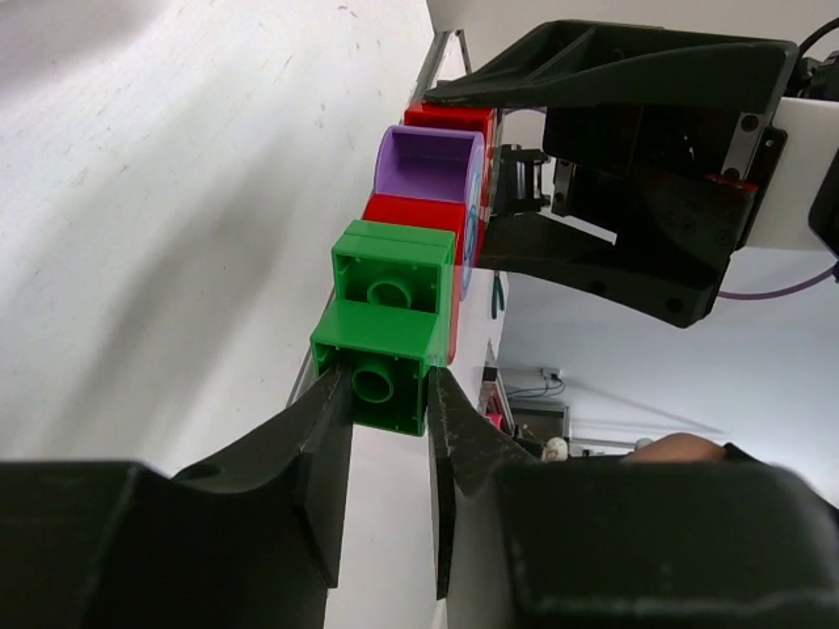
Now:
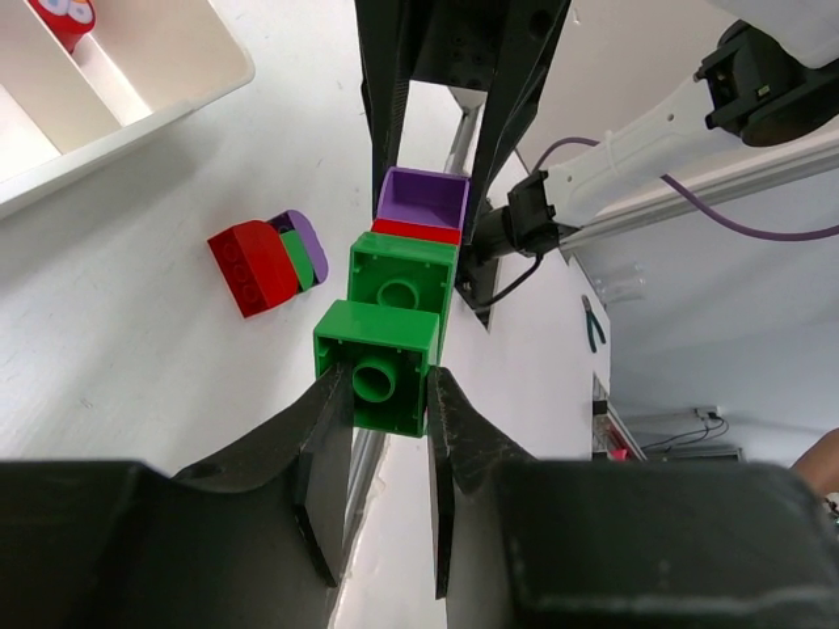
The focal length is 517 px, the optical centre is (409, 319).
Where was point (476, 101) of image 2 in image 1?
[449, 25]
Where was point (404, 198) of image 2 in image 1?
moved
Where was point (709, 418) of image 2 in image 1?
[551, 379]
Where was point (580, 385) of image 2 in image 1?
[476, 350]
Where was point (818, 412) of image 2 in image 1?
[636, 388]
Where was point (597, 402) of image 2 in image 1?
[487, 369]
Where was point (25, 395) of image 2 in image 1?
out of view
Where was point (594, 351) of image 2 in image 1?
[493, 318]
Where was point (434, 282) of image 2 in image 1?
moved
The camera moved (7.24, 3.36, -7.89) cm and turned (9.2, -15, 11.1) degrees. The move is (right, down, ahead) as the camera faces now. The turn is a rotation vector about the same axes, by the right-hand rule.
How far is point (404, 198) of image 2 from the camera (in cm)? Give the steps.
Same point in image 1: it moved, so can't triangulate
Depth ≈ 20.2 cm
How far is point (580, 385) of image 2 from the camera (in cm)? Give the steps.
Same point in image 1: (476, 350)
Lens distortion: small
Corrected for the turn = (476, 350) rotated by (-9.2, 15, -11.1) degrees = (638, 411)
Parallax in x = 638 - 580 = 58 px
Pixels from centre = 638 - 409 = 229 px
Depth = (focal length · move right - pixels from centre · move ahead) / parallax = (517 · 7.24 - 229 · (-7.89)) / 58 = (3743.08 - (-1806.81)) / 58 = 5549.89 / 58 = 95.7 cm
